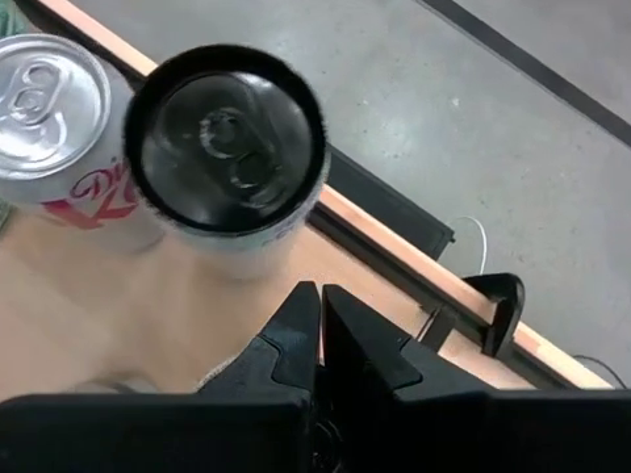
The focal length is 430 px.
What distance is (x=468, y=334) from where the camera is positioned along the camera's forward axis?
0.41 m

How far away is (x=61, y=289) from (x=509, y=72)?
1558 mm

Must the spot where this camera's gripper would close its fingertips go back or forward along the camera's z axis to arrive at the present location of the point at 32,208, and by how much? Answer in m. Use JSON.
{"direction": "forward", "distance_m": 0.040}

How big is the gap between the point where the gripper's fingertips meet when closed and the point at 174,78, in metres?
0.07

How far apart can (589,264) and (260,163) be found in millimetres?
1526

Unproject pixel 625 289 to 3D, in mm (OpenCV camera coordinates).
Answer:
(947, 163, 1370)

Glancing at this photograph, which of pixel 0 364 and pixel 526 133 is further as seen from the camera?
pixel 526 133

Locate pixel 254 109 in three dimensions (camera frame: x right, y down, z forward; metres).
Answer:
(-0.016, -0.034, 0.113)

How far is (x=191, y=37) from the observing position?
134.3 centimetres

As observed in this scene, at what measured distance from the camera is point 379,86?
1390 mm

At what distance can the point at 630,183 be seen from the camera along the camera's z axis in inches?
56.53

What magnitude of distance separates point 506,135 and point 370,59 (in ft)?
1.66

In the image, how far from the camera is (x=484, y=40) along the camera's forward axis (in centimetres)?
146.4

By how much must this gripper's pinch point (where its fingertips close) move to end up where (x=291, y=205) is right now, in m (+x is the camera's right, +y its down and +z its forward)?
(-0.009, -0.026, 0.001)

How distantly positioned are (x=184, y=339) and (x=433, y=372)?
0.682ft

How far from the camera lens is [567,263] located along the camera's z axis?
136.2cm

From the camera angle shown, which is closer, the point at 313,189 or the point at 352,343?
the point at 352,343

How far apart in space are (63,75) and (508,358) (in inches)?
16.03

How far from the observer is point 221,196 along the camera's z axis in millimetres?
109

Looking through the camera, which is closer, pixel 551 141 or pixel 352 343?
pixel 352 343

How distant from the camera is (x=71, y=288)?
0.24 metres

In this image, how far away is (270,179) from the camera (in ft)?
0.36

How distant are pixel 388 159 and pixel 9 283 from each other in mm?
1214

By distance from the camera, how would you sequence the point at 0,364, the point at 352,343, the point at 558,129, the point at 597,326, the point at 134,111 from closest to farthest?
the point at 352,343
the point at 134,111
the point at 0,364
the point at 597,326
the point at 558,129

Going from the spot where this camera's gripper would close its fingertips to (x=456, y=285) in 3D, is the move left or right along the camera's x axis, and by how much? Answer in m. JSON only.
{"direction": "right", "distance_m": 0.131}

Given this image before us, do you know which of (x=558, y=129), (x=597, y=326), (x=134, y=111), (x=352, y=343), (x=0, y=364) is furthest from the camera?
(x=558, y=129)

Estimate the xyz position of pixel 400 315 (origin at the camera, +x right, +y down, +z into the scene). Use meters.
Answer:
(0.051, 0.048, 0.264)
